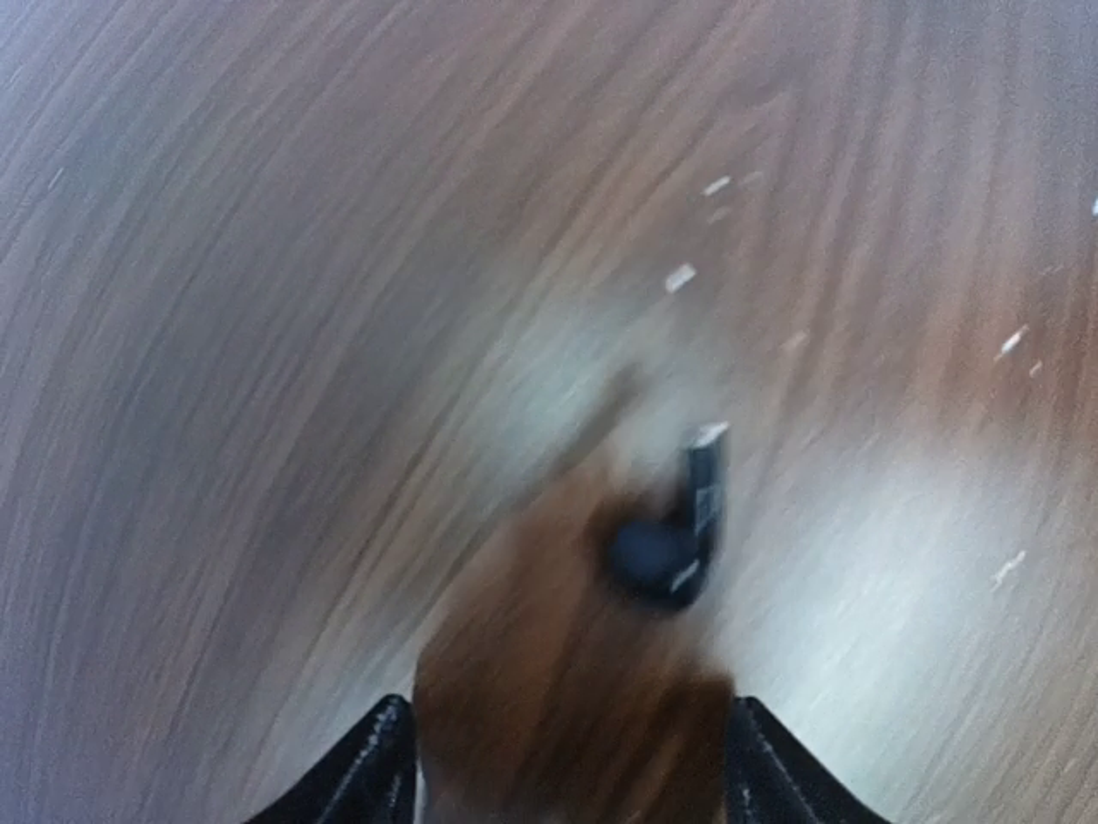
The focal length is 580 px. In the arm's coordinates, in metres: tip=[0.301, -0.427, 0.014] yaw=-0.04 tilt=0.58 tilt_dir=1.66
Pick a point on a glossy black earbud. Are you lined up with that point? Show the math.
Glossy black earbud: pixel (657, 562)
Spot straight below the gripper: (572, 721)
Offset right in the picture ≈ 0.015 m
Offset up in the picture ≈ 0.031 m
Picture right, in the arm's axes = (cos(yaw), sin(yaw)) = (cos(-0.04), sin(-0.04)) = (0.999, -0.040)
Picture up, in the arm's axes = (-sin(yaw), cos(yaw)) = (0.040, 0.999)
Move = offset right * picture right + offset up * picture up = 0.015 * (0.999, -0.040) + 0.031 * (0.040, 0.999) = (0.016, 0.030) m
Target = tip + move = (0.301, -0.427) + (0.016, 0.030) = (0.317, -0.397) m
Distance to move = sqrt(0.016^2 + 0.030^2) = 0.034 m
Lined up (within 0.02 m)? 0.034 >= 0.02, so no
